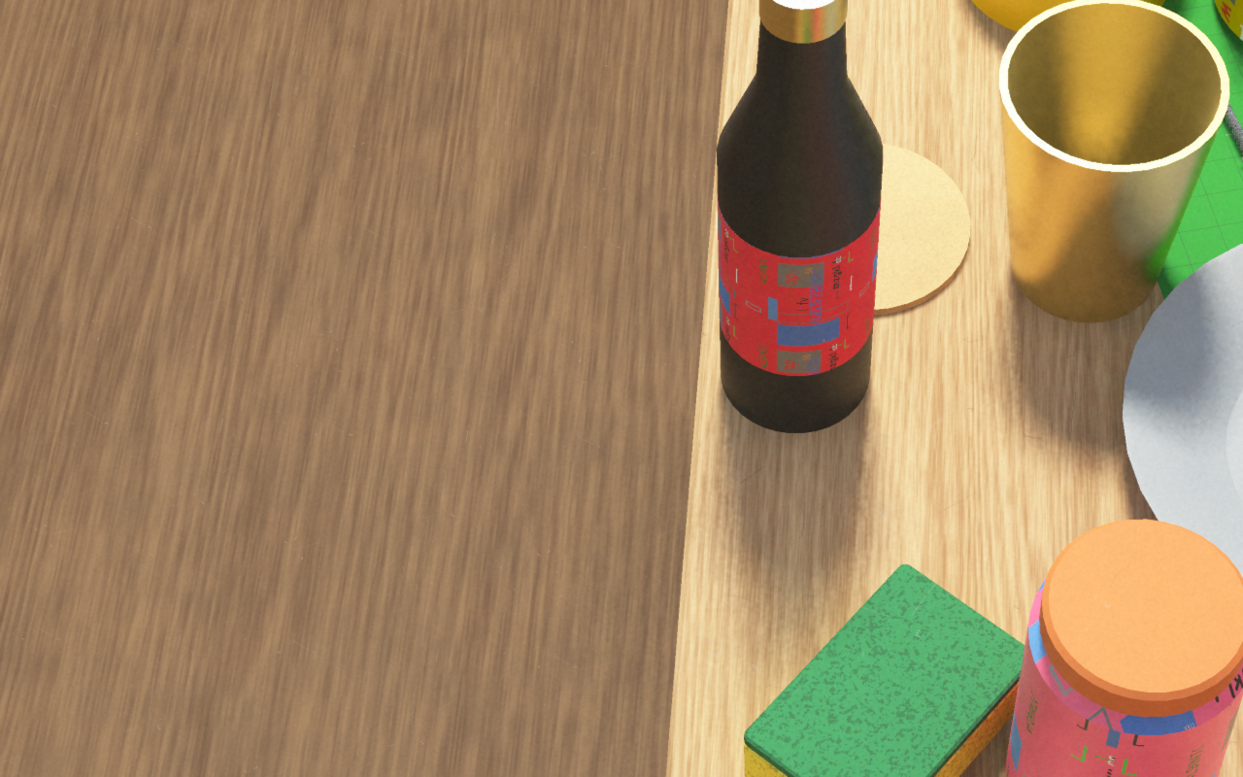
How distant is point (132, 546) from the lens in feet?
7.108

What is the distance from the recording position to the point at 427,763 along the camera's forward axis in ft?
6.730

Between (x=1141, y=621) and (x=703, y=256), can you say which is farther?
(x=703, y=256)

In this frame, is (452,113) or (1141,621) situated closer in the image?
(1141,621)

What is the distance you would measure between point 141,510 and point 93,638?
11.6 centimetres

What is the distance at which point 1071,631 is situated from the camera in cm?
91.1

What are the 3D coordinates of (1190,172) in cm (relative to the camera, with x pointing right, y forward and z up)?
(21.3, 105.3, 8.1)

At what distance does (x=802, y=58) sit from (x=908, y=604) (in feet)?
0.689

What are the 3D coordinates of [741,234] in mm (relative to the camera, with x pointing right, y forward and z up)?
(43, 1018, 56)

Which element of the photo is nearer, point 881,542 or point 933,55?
point 881,542

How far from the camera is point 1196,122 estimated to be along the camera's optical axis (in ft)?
3.561

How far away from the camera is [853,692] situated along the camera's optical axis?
1007 mm

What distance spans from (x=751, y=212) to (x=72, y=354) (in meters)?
1.361

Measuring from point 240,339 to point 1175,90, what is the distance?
1.293 meters

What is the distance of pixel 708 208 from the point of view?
7.648ft

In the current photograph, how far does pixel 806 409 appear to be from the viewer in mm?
1096

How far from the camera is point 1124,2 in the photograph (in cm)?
108.0
